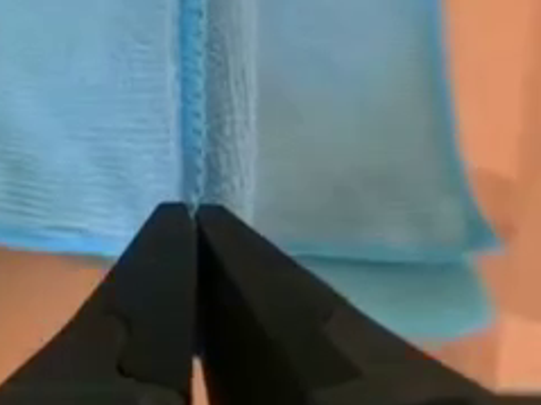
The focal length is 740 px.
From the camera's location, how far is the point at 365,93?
264 millimetres

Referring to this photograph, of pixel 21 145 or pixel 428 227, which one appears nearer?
pixel 21 145

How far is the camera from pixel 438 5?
0.284 m

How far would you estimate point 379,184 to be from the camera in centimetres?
26.2

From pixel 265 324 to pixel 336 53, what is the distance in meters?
0.199

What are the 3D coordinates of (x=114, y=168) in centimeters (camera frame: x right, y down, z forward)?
(-4.5, -1.0, 21.1)

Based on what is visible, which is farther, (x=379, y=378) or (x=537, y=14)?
(x=537, y=14)

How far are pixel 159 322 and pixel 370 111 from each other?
20.2 centimetres

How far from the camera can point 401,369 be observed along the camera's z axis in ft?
0.220

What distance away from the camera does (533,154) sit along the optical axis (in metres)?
0.293

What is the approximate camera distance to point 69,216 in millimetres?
205

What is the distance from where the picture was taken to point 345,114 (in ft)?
0.852

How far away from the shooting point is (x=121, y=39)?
0.217 m

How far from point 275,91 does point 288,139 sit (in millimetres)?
16

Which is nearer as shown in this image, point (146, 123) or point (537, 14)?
point (146, 123)

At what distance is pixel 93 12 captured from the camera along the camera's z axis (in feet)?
0.706

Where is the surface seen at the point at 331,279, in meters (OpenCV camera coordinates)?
(0.018, 0.024, 0.249)

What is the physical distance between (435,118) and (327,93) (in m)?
0.043

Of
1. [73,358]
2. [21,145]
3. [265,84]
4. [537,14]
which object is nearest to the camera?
[73,358]

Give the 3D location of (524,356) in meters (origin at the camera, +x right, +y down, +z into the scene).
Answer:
(0.084, 0.052, 0.278)

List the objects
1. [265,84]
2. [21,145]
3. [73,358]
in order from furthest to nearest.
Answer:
[265,84], [21,145], [73,358]

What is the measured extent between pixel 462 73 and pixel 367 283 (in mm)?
89

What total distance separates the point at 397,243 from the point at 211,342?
17.5 centimetres
